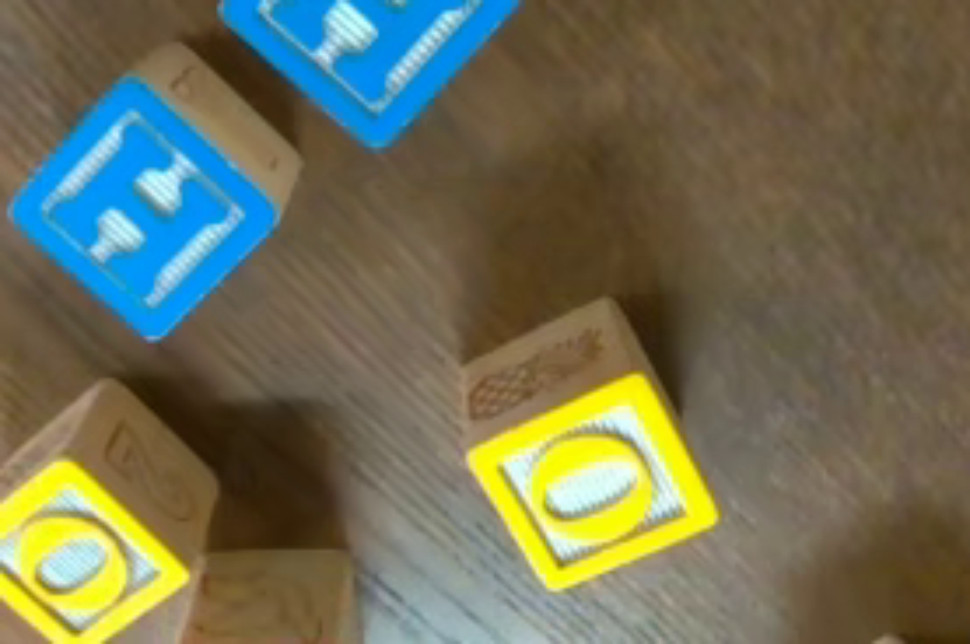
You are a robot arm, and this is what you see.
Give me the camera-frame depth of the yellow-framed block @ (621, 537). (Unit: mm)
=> That's 180 millimeters.
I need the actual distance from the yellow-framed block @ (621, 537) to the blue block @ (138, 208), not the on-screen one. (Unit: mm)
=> It's about 91 millimeters.
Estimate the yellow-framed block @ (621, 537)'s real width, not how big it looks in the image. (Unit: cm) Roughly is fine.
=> I'd say 3 centimeters.
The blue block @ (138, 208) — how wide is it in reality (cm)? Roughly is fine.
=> Around 3 centimeters across.
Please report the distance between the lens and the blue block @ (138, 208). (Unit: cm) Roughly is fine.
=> Its depth is about 17 centimeters.
